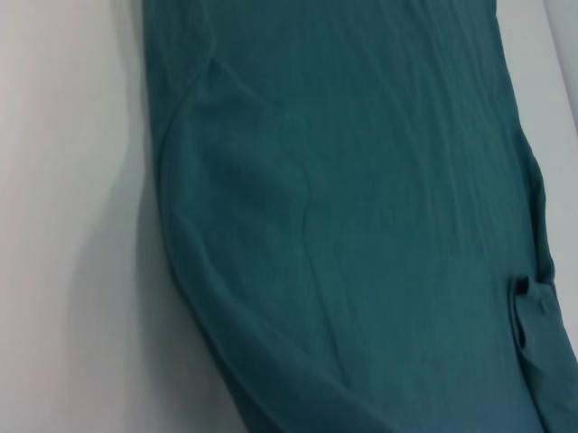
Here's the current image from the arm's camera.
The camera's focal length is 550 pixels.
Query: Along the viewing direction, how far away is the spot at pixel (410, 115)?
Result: 0.411 metres
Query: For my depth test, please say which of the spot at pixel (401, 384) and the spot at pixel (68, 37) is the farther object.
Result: the spot at pixel (401, 384)
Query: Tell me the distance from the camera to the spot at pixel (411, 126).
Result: 0.406 metres
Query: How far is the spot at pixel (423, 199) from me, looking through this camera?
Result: 0.385 metres
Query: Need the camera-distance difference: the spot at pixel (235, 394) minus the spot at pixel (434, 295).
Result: -0.144 metres
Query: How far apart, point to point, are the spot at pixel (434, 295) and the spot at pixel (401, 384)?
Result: 0.079 metres
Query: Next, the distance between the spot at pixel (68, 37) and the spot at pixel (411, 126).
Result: 0.268 metres
